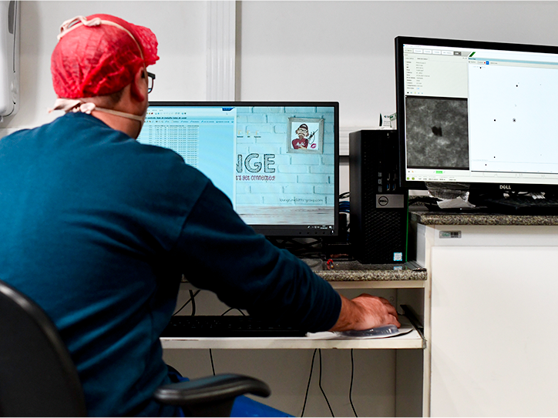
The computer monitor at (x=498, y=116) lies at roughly 160 cm from the camera.
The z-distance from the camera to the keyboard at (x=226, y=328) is 140 cm.
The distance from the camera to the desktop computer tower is 153 cm.
